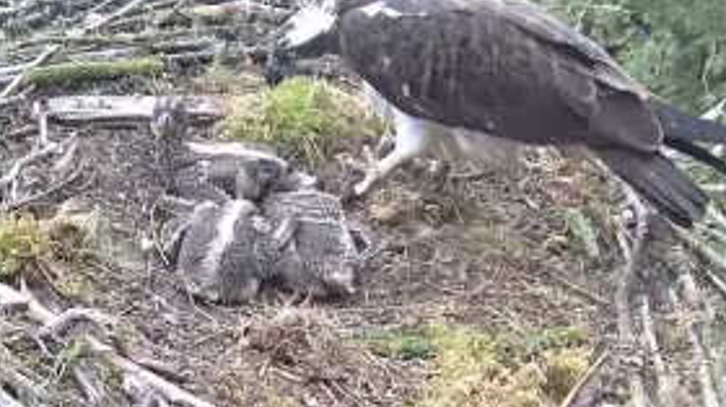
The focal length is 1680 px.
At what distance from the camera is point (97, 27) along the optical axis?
5.39 meters

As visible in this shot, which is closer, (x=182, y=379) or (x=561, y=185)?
(x=182, y=379)

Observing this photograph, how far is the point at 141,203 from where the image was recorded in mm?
4631

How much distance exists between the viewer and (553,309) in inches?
171

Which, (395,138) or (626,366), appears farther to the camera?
(395,138)

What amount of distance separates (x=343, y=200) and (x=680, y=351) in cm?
114

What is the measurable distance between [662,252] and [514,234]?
42cm

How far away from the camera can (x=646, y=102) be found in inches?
175

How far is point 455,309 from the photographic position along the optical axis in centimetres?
431

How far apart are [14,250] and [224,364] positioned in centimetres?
62

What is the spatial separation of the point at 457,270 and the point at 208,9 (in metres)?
1.54

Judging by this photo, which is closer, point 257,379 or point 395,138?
point 257,379

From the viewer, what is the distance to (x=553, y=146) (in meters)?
4.62

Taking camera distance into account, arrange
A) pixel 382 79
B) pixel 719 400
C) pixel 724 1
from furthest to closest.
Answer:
1. pixel 724 1
2. pixel 382 79
3. pixel 719 400

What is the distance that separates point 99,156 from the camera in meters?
4.79

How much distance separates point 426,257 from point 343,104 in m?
0.77

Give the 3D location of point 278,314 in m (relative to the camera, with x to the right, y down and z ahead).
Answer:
(-0.21, 0.27, 4.12)

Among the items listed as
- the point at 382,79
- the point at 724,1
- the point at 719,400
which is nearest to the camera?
the point at 719,400

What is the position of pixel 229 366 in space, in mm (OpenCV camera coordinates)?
(-317, 388, 3979)

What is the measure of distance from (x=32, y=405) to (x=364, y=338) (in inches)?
36.3

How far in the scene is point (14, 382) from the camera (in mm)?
3605

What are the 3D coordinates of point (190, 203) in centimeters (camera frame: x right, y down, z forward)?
(-47, 0, 456)

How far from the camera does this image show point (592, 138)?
4.43 meters
